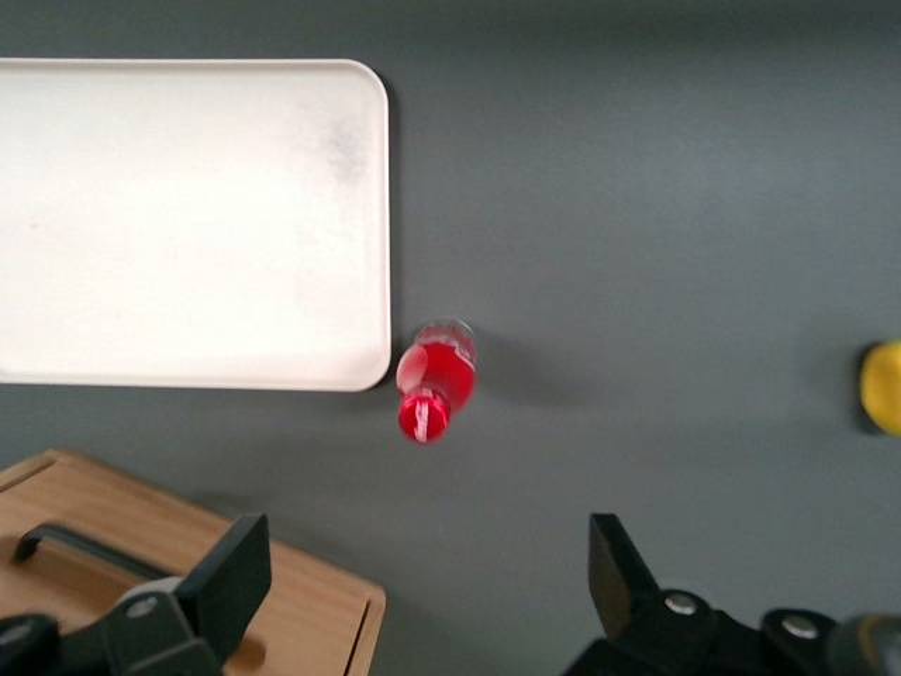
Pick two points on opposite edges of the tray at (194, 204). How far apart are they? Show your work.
Physical size ~ 26.7 cm
Edge pixels: (194, 387), (195, 61)
Size in pixels = sqrt((195 - 194)**2 + (387 - 61)**2) = 326 px
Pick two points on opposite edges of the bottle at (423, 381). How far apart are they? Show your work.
Physical size ~ 5.1 cm
Edge pixels: (396, 381), (473, 381)
Size in pixels = 473 - 396 = 77 px
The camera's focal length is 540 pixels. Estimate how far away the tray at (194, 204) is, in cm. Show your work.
Distance from the camera = focal length * physical size / size in pixels = 540 * 26.7 / 326 = 44.2 cm
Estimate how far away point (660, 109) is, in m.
0.424
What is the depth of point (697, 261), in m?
0.444
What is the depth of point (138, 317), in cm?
46.2
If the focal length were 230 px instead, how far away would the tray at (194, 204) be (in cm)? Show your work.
Distance from the camera = focal length * physical size / size in pixels = 230 * 26.7 / 326 = 18.8 cm
